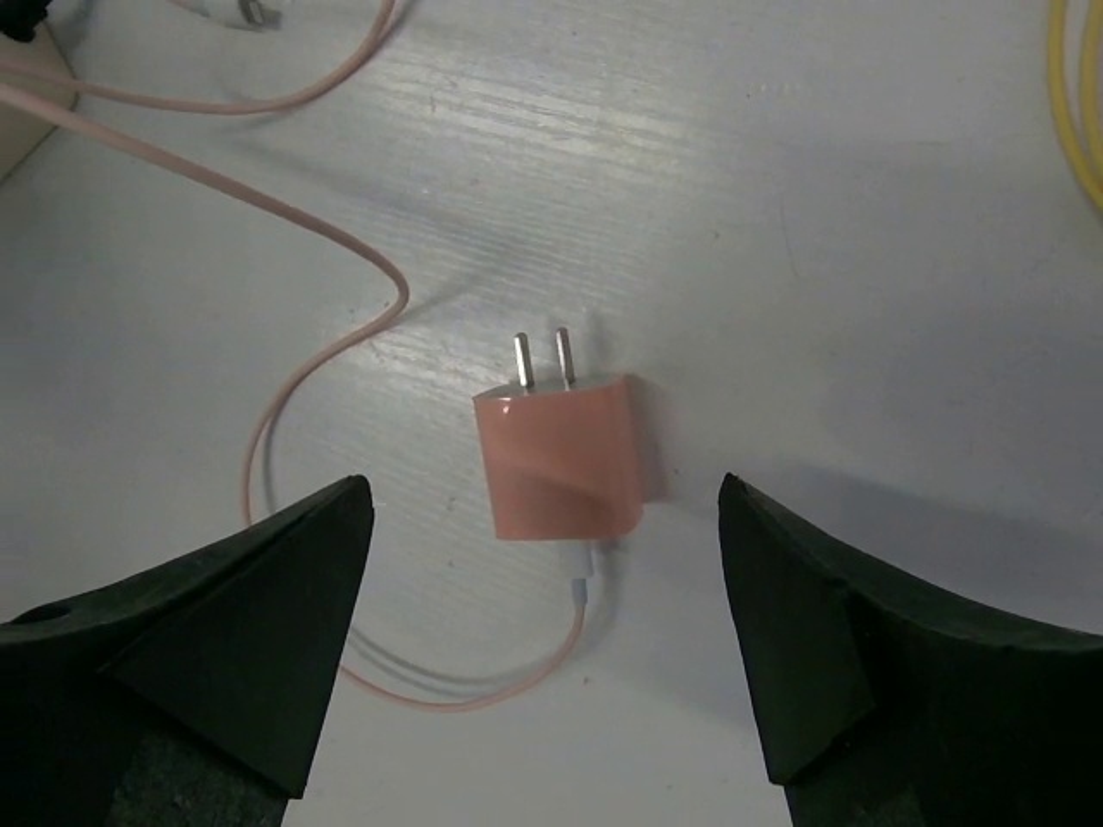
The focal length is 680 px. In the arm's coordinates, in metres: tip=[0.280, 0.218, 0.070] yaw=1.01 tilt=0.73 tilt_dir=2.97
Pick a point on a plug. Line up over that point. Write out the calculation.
Plug: pixel (560, 457)
Spot straight below the gripper: (586, 455)
Offset right in the picture ≈ -0.008 m
Offset up in the picture ≈ -0.001 m
Picture right, in the arm's axes = (cos(yaw), sin(yaw)) = (cos(1.01), sin(1.01)) = (0.532, 0.847)
Picture up, in the arm's axes = (-sin(yaw), cos(yaw)) = (-0.847, 0.532)
Move = offset right × picture right + offset up × picture up = -0.008 × (0.532, 0.847) + (-0.001) × (-0.847, 0.532) = (-0.003, -0.007) m
Goal = tip + move = (0.280, 0.218) + (-0.003, -0.007) = (0.277, 0.211) m
Length of the move = √((-0.003)² + (-0.007)²) = 0.008 m
Lined up already (within 0.02 m)? 0.008 < 0.02, so yes
